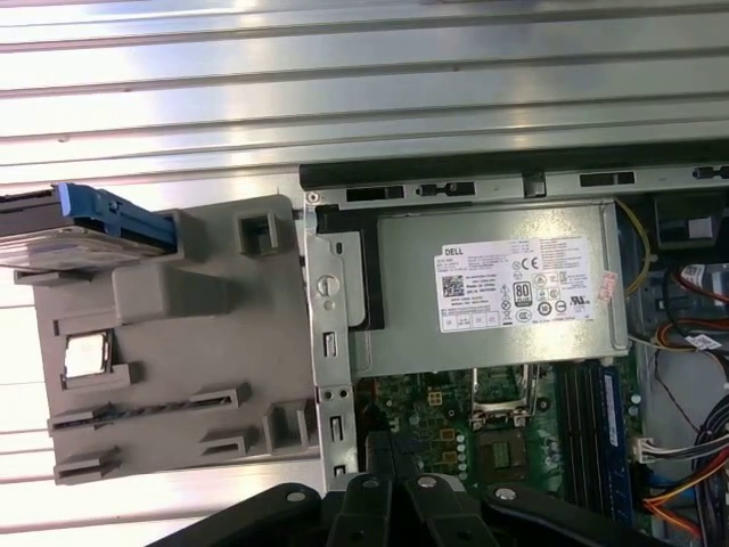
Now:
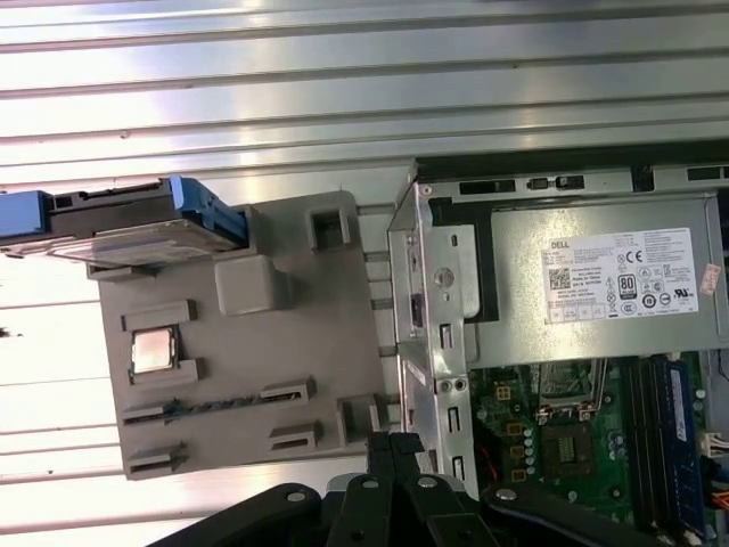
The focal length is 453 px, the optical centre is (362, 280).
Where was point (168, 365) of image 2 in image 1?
[100, 369]
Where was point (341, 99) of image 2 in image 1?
[278, 103]
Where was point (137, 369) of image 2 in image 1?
[69, 374]
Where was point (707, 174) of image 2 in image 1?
[601, 181]
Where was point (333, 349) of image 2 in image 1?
[267, 353]
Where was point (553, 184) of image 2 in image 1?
[442, 190]
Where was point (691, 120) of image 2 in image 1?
[632, 123]
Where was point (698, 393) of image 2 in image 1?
[634, 398]
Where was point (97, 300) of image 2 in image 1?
[32, 304]
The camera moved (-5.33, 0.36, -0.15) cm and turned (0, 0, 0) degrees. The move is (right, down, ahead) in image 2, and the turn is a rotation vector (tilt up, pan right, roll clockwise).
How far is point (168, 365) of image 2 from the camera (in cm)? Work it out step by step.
Match in image 1: (100, 369)
Lens distortion: small
With the camera's turn undone = (100, 369) rotated by (0, 0, 0) degrees = (100, 369)
Parallax in x = 100 - 168 = -68 px
Pixels from centre = 100 - 362 = -262 px
Depth = (focal length * move right - pixels from centre * move ahead) / parallax = (453 * (-5.33) - (-262) * (-0.15)) / (-68) = (-2414.49 - 39.3) / (-68) = -2453.79 / (-68) = 36.1 cm
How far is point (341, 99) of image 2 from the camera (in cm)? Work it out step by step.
Match in image 1: (278, 103)
Lens distortion: small
With the camera's turn undone = (278, 103) rotated by (0, 0, 0) degrees = (278, 103)
Parallax in x = 278 - 341 = -63 px
Pixels from centre = 278 - 362 = -84 px
Depth = (focal length * move right - pixels from centre * move ahead) / parallax = (453 * (-5.33) - (-84) * (-0.15)) / (-63) = (-2414.49 - 12.6) / (-63) = -2427.09 / (-63) = 38.5 cm
